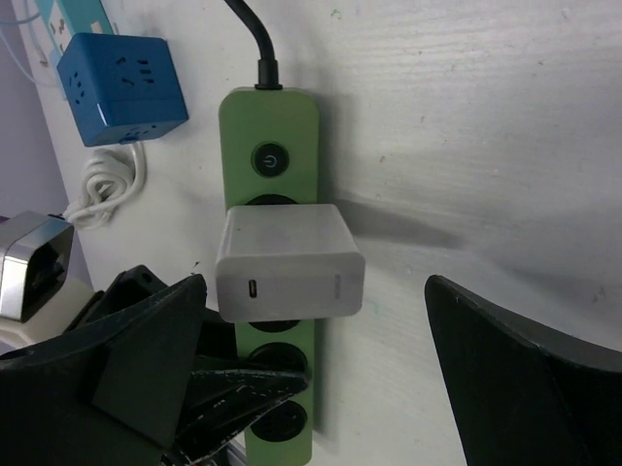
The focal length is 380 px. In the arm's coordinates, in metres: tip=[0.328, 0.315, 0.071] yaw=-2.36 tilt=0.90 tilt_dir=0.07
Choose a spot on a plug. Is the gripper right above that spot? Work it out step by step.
Plug: pixel (290, 262)
Where the gripper would land: (315, 285)
Error right in the image ≈ 0.000 m
Error up in the image ≈ 0.013 m
Image right, in the arm's axes = (cos(yaw), sin(yaw)) = (cos(-2.36), sin(-2.36)) = (-0.710, -0.704)
Image up, in the arm's axes = (-sin(yaw), cos(yaw)) = (0.704, -0.710)
Move = error right × image right + error up × image up = 0.000 × (-0.710, -0.704) + 0.013 × (0.704, -0.710) = (0.009, -0.009) m
New position = tip + move = (0.328, 0.315) + (0.009, -0.009) = (0.337, 0.306) m
Distance to move = √(0.009² + (-0.009)²) = 0.013 m
Lined up (within 0.02 m)? 0.013 < 0.02, so yes
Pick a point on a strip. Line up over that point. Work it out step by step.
Strip: pixel (273, 126)
Where the gripper would land: (315, 285)
Error right in the image ≈ -0.042 m
Error up in the image ≈ 0.057 m
Image right, in the arm's axes = (cos(yaw), sin(yaw)) = (cos(-2.36), sin(-2.36)) = (-0.710, -0.704)
Image up, in the arm's axes = (-sin(yaw), cos(yaw)) = (0.704, -0.710)
Move = error right × image right + error up × image up = -0.042 × (-0.710, -0.704) + 0.057 × (0.704, -0.710) = (0.070, -0.011) m
New position = tip + move = (0.328, 0.315) + (0.070, -0.011) = (0.398, 0.304) m
Distance to move = √(0.070² + (-0.011)²) = 0.071 m
Lined up to begin with (within 0.02 m)? 0.071 ≥ 0.02, so no
